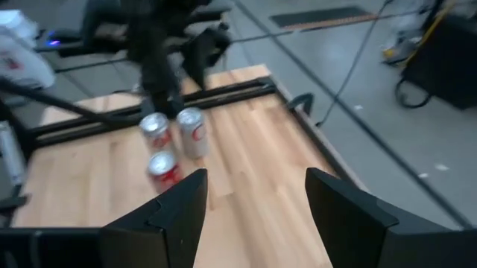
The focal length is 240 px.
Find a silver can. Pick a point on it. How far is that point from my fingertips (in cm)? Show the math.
Where the fingertips would meet: pixel (260, 177), depth ≈ 10.9 cm
Silver can: pixel (154, 123), depth ≈ 54.4 cm
Forward = object depth - fingertip depth = 54.4 - 10.9 = 43.5 cm
Right of the fingertips ≈ -19.5 cm
Down from the fingertips ≈ -4.7 cm
Distance = √(forward² + right² + down²) = √(43.5² + (-19.5)² + (-4.7)²) = 47.9 cm
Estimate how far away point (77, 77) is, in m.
2.395
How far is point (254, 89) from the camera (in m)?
0.809
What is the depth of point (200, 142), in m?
0.585
